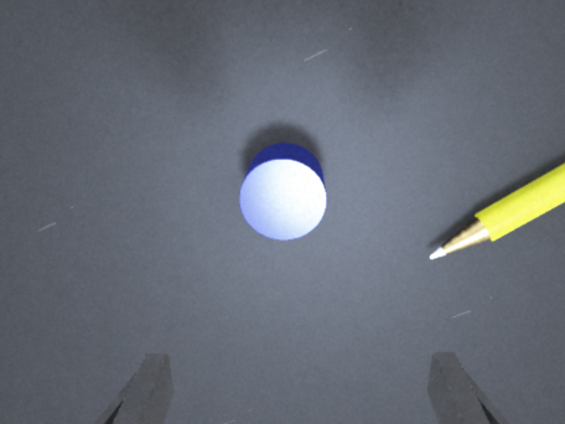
[request] How far away from the viewer does the cylinder seen at column 283, row 192 sit in centimeters?
[reply] 21.4 centimetres
[request] How far is the spot at column 419, row 345 from where the picture was taken in centimeters?
[reply] 28.6 centimetres
[request] Is the camera more than 10 centimetres away from the spot at column 240, row 218?
[reply] yes
[request] Less than 20 centimetres between the lens and the spot at column 3, row 379?
[reply] no
[request] Based on this photo, what's the distance between the spot at column 3, row 379 and the cylinder seen at column 283, row 192 in centimeters?
[reply] 25.2 centimetres
